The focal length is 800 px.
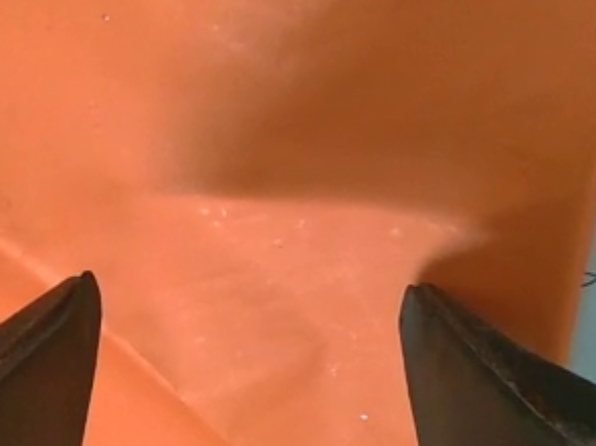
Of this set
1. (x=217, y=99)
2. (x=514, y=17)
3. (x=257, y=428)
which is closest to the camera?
(x=514, y=17)

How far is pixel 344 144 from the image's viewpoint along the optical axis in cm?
14.2

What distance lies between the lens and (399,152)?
5.41 inches

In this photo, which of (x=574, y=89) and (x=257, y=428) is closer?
(x=574, y=89)

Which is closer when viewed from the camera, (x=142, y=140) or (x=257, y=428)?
(x=142, y=140)

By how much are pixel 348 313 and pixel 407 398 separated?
0.068 ft

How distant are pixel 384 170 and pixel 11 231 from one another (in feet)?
0.35

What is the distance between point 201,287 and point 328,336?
0.03m

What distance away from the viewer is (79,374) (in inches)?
5.23

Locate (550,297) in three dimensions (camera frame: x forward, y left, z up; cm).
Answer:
(13.7, -4.2, -1.3)

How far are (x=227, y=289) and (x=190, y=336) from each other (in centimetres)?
1.8

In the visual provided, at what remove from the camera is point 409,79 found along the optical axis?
0.429ft

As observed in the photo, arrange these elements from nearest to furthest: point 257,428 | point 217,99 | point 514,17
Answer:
point 514,17 < point 217,99 < point 257,428

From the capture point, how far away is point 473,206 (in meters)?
0.14

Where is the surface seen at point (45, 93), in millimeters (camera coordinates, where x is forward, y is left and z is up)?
(172, 56, 29)

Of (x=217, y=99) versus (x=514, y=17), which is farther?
(x=217, y=99)

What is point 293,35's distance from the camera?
13.4 cm

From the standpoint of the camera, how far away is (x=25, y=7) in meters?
0.17

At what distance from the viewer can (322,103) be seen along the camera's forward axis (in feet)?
0.46

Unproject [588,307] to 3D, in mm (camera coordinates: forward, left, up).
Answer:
(135, -48, -14)

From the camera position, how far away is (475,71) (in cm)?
12.5

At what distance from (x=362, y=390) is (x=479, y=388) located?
0.214 ft

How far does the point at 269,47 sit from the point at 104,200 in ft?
0.19
